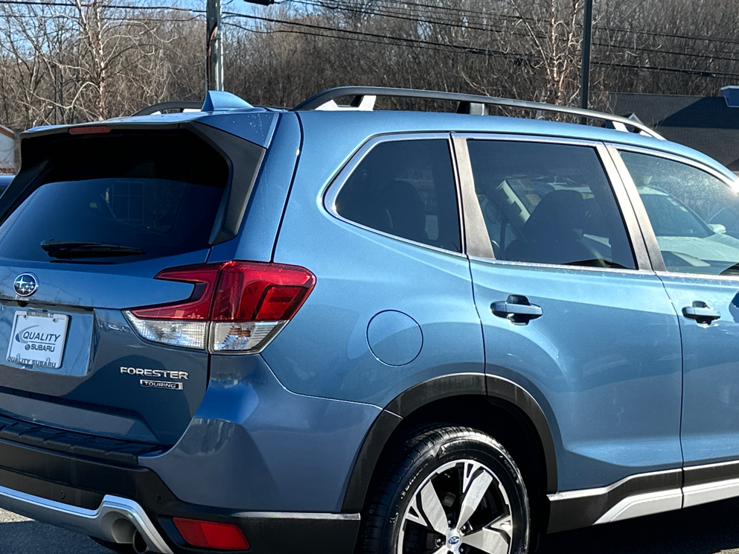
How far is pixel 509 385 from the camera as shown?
3957 mm

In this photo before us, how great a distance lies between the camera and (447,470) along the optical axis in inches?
153

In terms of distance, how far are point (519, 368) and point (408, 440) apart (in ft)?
1.60

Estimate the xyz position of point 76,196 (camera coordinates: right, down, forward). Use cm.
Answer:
(-104, -28, 416)

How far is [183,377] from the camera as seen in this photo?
139 inches

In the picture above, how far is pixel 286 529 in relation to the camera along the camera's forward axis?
140 inches

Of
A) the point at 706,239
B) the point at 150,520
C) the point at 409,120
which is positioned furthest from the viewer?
the point at 706,239

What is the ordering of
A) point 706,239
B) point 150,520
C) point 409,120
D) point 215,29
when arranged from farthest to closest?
point 215,29
point 706,239
point 409,120
point 150,520

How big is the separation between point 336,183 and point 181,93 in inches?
2957

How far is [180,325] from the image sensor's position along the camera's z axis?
354 cm

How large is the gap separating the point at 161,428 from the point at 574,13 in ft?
102

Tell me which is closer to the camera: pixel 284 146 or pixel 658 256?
pixel 284 146

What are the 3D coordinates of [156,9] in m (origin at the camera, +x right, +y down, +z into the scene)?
(-6.92, -8.71, 38.47)

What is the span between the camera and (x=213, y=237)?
142 inches

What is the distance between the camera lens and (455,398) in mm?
3980

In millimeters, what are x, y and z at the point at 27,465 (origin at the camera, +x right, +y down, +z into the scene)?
(-1137, 629, 3857)

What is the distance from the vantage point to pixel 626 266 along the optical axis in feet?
14.8

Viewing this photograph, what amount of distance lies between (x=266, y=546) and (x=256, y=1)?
24.1 metres

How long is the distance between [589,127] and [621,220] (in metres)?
0.45

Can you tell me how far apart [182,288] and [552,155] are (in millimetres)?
1709

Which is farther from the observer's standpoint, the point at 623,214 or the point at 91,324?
the point at 623,214

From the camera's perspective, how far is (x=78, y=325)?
12.5 feet

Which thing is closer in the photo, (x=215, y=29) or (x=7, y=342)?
(x=7, y=342)
